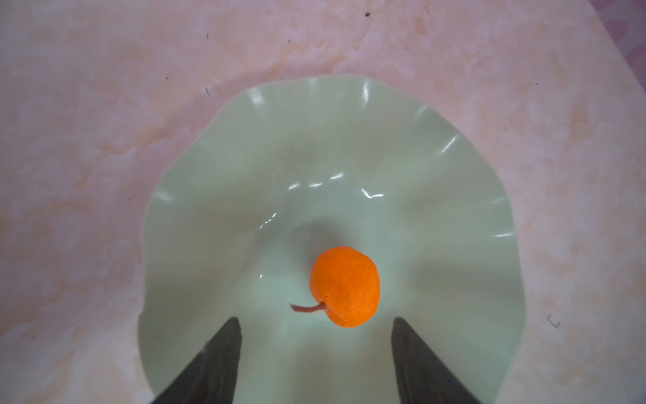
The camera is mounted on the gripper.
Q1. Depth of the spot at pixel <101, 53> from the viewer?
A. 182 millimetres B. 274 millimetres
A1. A. 182 millimetres

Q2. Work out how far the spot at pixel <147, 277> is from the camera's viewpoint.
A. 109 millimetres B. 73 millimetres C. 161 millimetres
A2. A. 109 millimetres

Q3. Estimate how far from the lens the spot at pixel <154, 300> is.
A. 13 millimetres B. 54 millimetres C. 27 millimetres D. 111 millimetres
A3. D. 111 millimetres

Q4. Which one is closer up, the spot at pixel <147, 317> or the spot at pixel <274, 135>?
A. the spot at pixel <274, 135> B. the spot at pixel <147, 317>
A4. B. the spot at pixel <147, 317>

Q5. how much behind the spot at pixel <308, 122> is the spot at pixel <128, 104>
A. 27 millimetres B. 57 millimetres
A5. A. 27 millimetres

